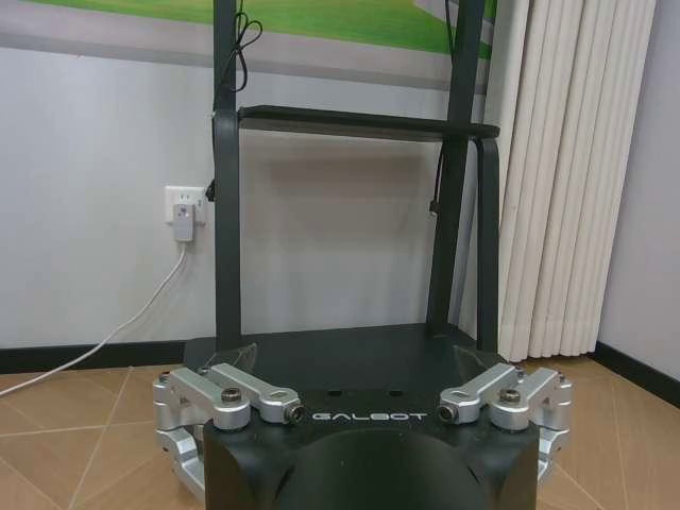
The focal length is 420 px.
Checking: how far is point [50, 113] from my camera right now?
841 millimetres
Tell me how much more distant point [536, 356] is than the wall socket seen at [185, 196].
163 millimetres
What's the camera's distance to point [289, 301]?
1064 millimetres
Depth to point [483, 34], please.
1013 millimetres
